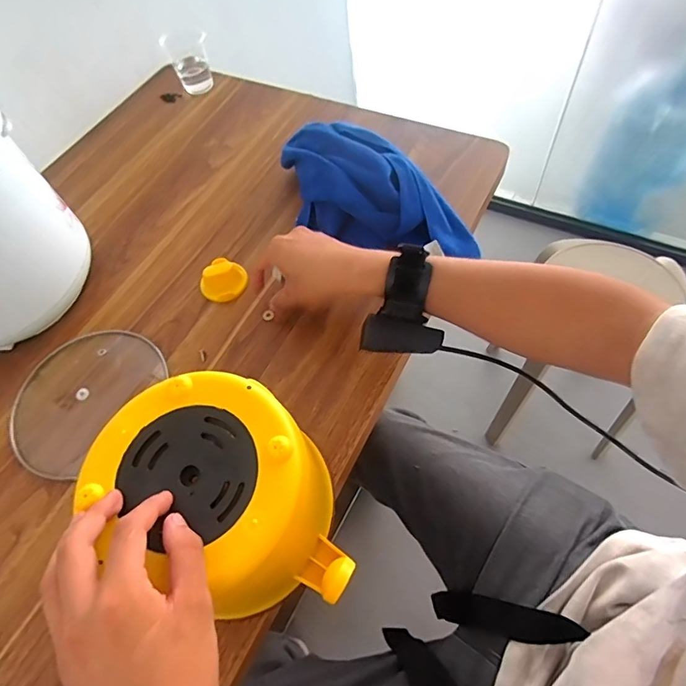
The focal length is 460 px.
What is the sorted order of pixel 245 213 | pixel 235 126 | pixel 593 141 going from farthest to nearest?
pixel 593 141, pixel 235 126, pixel 245 213

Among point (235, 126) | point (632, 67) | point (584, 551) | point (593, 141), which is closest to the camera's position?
point (584, 551)

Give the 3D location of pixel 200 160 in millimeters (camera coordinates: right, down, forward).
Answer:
(-205, -263, 664)

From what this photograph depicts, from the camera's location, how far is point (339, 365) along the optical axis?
1.556ft

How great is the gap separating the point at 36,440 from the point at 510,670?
0.509m

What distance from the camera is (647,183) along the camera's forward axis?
122.2 cm

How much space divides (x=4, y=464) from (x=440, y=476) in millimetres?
475

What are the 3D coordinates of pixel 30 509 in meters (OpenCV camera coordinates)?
(-0.290, 0.155, 0.432)

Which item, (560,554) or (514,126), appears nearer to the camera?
(560,554)

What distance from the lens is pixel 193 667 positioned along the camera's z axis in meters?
0.231

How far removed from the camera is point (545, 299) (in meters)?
0.355

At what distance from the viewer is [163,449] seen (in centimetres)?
32.6

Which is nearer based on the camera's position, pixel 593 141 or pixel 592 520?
pixel 592 520

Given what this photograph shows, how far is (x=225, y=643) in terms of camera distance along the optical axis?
0.364m

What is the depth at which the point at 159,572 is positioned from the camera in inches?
10.82

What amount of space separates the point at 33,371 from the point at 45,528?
17.4cm

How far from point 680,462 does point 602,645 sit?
0.474 ft

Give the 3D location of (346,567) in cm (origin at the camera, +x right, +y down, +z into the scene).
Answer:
(0.2, 14.3, 29.3)

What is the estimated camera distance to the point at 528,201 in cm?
150.8

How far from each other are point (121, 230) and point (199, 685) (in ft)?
1.750

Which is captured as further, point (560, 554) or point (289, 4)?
point (289, 4)

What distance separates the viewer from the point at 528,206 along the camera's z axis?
1.458m

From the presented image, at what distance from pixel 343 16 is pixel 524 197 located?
78.1cm
